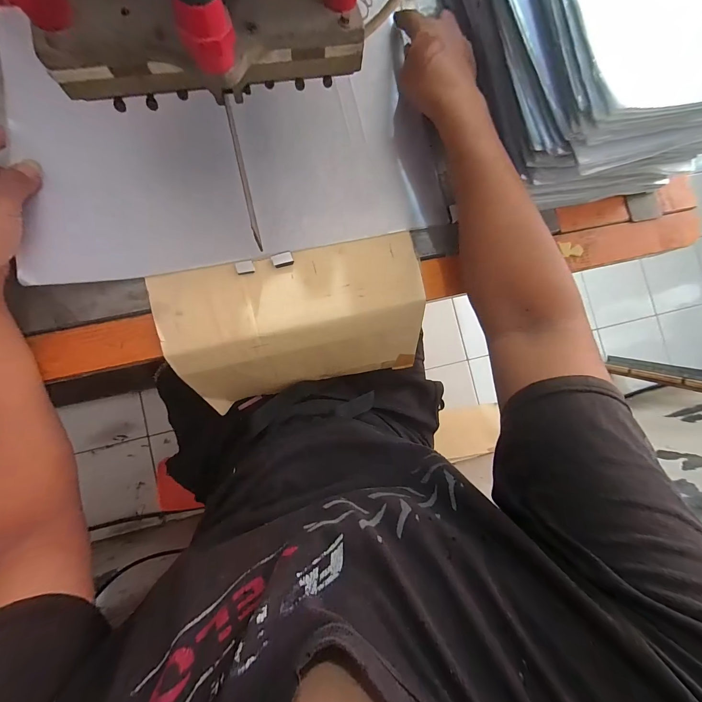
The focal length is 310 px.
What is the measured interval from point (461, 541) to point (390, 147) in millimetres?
421

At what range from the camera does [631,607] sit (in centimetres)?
15.4

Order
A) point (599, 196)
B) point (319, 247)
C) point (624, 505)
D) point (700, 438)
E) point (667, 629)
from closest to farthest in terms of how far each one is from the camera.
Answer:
point (667, 629)
point (624, 505)
point (319, 247)
point (599, 196)
point (700, 438)

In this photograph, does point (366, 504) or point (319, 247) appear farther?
point (319, 247)

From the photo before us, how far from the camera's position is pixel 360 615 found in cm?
19.1

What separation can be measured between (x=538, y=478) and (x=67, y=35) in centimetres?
48.3

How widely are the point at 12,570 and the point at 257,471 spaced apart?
206 millimetres

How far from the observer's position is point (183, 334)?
34.0 centimetres

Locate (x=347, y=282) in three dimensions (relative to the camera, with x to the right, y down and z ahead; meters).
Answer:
(-0.004, -0.081, 0.367)

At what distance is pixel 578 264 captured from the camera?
407 mm

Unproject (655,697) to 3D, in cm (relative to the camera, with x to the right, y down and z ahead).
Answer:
(12.8, 14.6, 13.0)

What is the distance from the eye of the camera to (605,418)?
0.221 meters

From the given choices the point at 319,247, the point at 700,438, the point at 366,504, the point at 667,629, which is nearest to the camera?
the point at 667,629

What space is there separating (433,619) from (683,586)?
12.6cm

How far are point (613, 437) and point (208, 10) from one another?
40.1 centimetres

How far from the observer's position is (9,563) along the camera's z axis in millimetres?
263

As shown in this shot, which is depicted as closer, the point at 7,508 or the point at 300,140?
the point at 7,508

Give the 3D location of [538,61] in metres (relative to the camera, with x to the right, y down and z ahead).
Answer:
(0.190, -0.295, 0.315)

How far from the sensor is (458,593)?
186 mm

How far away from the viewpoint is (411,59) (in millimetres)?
343

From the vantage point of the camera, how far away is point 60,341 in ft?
1.079

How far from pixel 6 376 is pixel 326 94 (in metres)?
0.453
